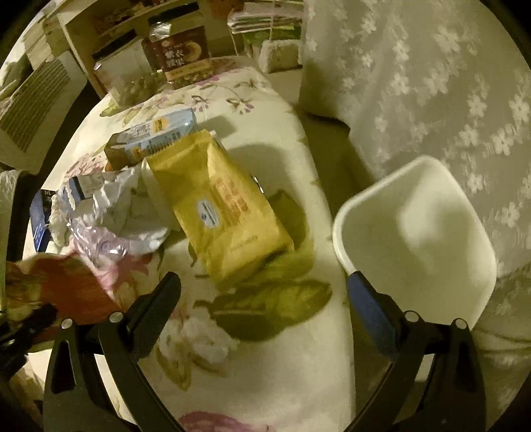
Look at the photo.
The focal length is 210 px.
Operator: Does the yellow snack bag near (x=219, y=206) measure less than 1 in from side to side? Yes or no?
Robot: no
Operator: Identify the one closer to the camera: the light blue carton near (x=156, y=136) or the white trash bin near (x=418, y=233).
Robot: Closer: the light blue carton
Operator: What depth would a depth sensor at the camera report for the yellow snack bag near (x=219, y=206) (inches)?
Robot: 6.6 in.
